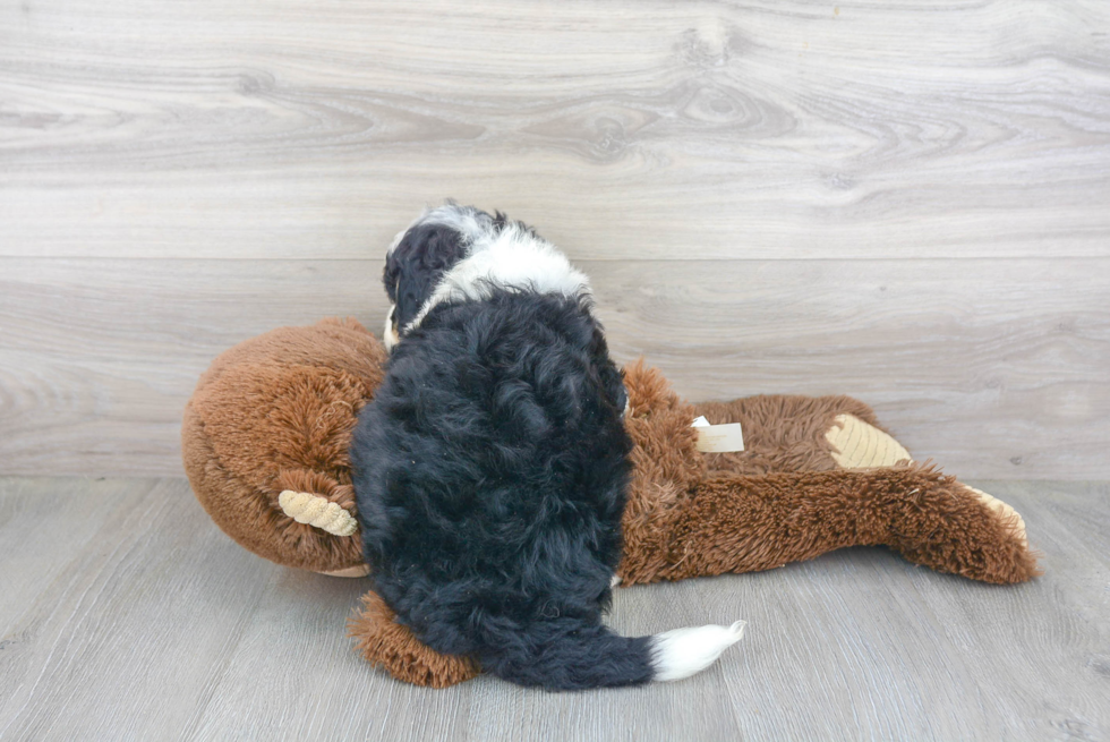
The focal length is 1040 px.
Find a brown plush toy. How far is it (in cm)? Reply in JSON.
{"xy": [671, 489], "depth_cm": 75.6}
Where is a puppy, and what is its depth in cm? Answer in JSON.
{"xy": [504, 461], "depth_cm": 64.0}
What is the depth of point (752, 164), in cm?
83.9
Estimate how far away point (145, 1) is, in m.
0.812
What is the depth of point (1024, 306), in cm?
86.9
